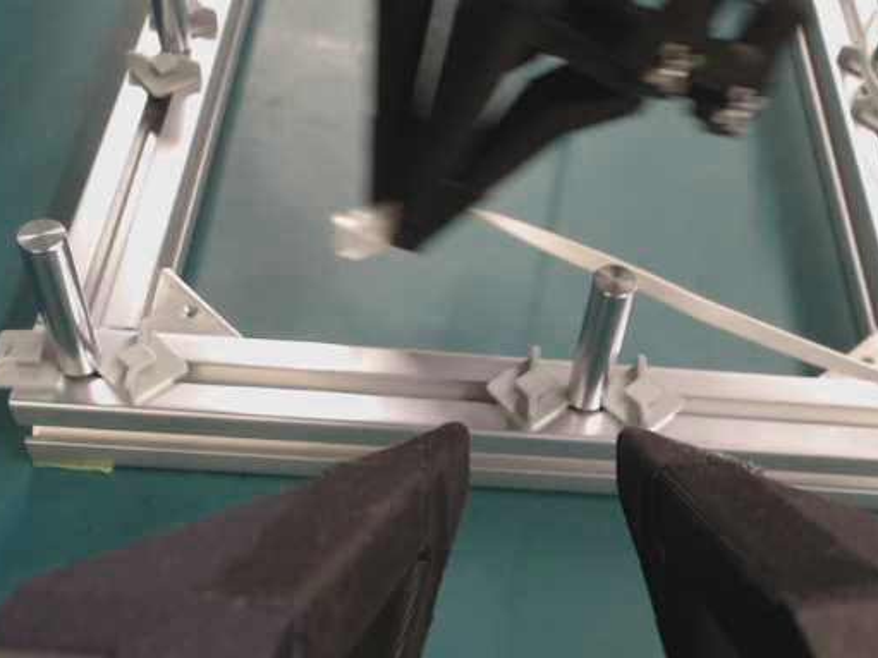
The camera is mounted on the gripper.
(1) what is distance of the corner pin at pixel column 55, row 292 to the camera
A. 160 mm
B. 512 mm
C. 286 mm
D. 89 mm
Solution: C
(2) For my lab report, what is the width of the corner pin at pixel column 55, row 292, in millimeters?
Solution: 12 mm.
